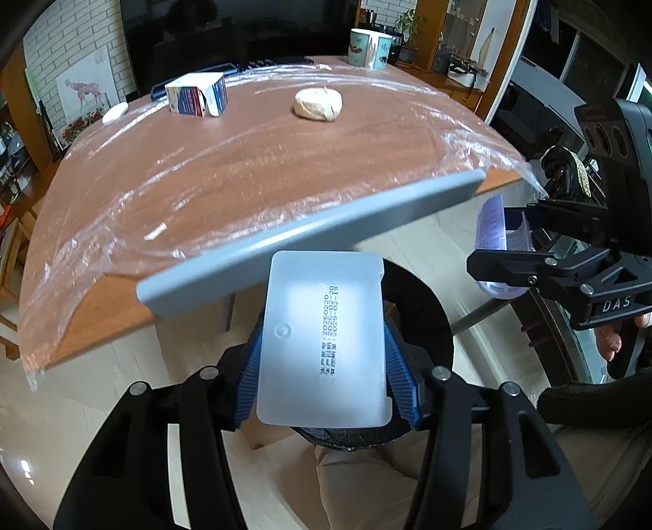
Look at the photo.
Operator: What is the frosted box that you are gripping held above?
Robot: A black bin
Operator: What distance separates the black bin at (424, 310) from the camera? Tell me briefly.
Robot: About 30.7 cm from the camera.
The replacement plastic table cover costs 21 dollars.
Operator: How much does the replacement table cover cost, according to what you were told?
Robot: The replacement table cover costs 21 dollars.
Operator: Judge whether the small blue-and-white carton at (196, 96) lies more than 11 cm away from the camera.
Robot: Yes.
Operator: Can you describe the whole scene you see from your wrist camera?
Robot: A gripper with black jaws holds a frosted white plastic box above a black bin. Behind it is a wooden table covered with clear plastic, with a few small items on top and a large dark screen beyond. A person's hand and another black device are visible on the right.
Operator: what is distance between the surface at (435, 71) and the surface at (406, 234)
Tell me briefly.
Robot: About 164.3 cm.
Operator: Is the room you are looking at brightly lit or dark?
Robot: Brightly lit
